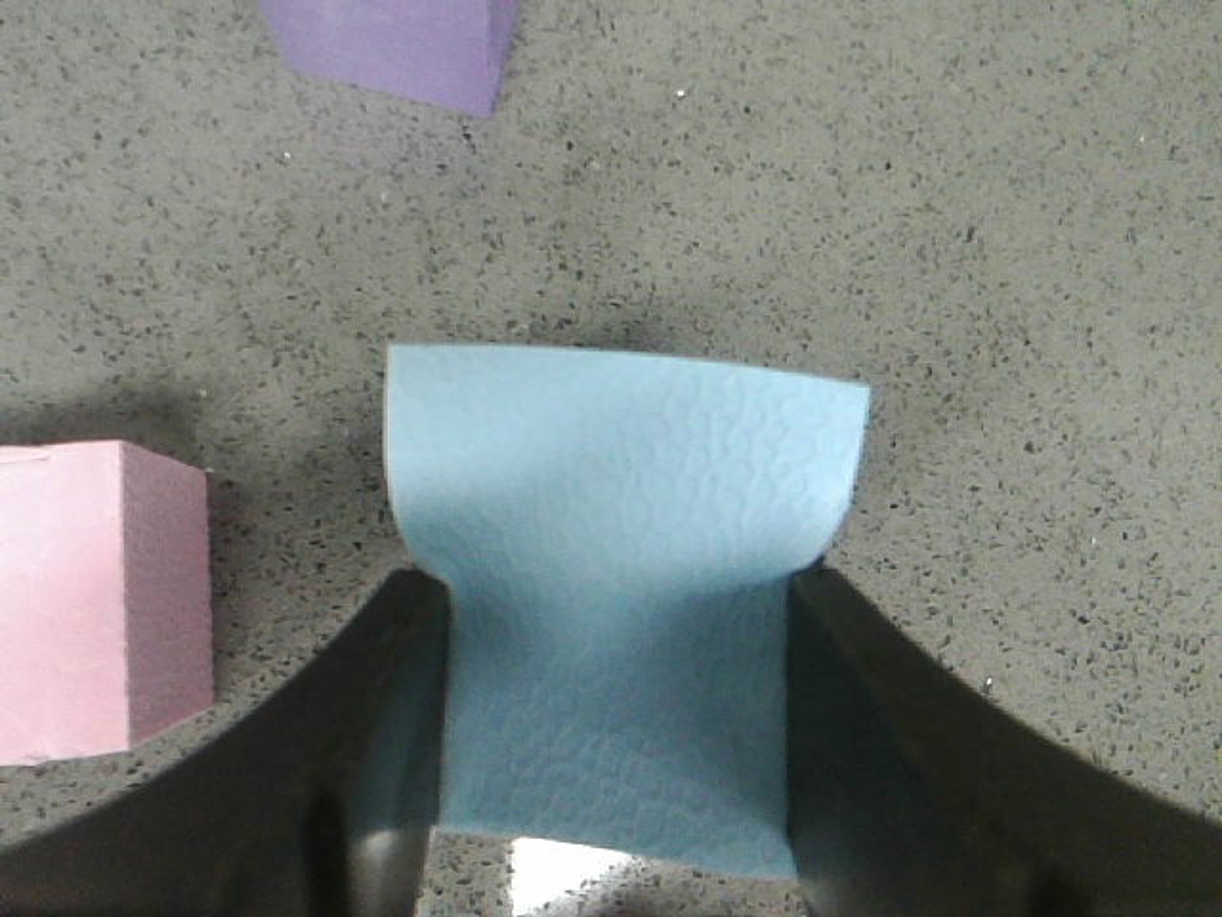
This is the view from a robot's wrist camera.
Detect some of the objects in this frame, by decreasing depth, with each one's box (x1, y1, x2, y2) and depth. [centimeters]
- purple box: [262, 0, 517, 117], 24.0 cm
- pink box: [0, 441, 212, 764], 18.0 cm

